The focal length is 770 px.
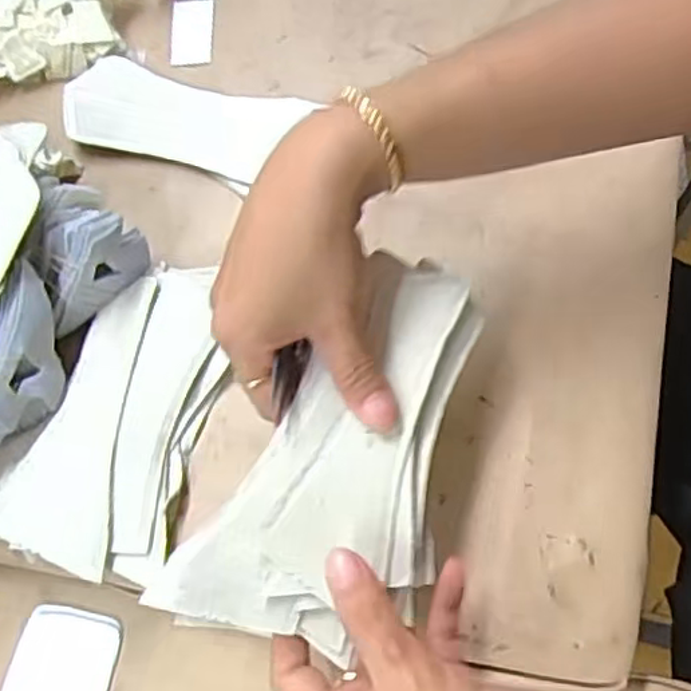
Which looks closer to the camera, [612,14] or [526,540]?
[612,14]

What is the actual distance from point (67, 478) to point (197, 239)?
0.514 feet

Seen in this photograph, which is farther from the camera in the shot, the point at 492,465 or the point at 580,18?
the point at 492,465

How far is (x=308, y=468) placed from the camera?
336 mm

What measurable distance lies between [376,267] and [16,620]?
0.280m

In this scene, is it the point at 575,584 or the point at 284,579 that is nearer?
the point at 284,579

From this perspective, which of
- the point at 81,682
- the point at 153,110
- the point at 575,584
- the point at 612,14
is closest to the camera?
the point at 612,14

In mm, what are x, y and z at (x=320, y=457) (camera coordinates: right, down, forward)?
(-10, 48, 338)

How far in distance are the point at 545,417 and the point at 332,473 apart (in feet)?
0.456

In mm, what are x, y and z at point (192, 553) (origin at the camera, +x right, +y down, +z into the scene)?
(-62, 85, 326)

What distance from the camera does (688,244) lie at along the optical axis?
1.250 metres

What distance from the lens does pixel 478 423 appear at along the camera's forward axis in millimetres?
417

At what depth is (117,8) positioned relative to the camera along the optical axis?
52.9 cm

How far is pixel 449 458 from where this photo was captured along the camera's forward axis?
41.2 cm

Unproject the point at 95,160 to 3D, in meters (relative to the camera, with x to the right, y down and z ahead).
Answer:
(-0.154, -0.115, 0.492)

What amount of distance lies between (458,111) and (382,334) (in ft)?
0.354

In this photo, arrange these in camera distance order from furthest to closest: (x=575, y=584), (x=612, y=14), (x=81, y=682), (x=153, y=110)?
(x=153, y=110) → (x=81, y=682) → (x=575, y=584) → (x=612, y=14)

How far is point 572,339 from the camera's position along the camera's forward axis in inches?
16.93

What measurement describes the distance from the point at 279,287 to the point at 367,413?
68 mm

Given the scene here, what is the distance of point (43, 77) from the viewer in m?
0.522

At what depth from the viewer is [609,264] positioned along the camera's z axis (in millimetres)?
440

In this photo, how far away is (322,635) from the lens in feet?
1.093

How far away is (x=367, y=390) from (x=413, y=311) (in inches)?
1.89
